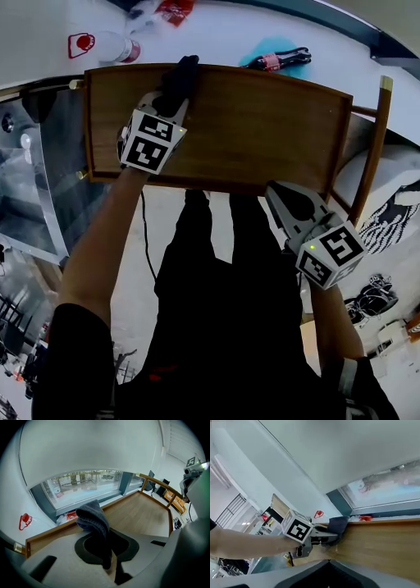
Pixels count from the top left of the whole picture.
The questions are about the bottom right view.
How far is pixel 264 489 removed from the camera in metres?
0.78

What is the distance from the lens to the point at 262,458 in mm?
552

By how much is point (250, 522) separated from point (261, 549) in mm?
7012

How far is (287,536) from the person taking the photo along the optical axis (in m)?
0.25

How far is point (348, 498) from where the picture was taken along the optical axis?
81.5cm

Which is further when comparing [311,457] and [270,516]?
[270,516]

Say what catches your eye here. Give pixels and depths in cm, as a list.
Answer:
- cloth [336, 523]: 34.6 cm
- shelf [411, 545]: 12.7 cm

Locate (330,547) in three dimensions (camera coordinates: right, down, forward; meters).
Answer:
(0.062, 0.179, 0.342)

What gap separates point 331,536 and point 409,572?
257 mm

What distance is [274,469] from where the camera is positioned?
22.70 inches

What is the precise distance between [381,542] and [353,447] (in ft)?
1.22

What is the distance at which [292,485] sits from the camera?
61.7 centimetres

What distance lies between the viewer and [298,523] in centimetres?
25.5

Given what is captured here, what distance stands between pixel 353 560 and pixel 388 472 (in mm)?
953

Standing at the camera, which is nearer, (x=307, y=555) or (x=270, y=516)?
(x=307, y=555)

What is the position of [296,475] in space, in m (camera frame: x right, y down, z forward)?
(-0.130, -0.195, 0.640)

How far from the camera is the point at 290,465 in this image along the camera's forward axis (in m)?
0.63

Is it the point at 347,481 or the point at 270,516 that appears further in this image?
the point at 270,516
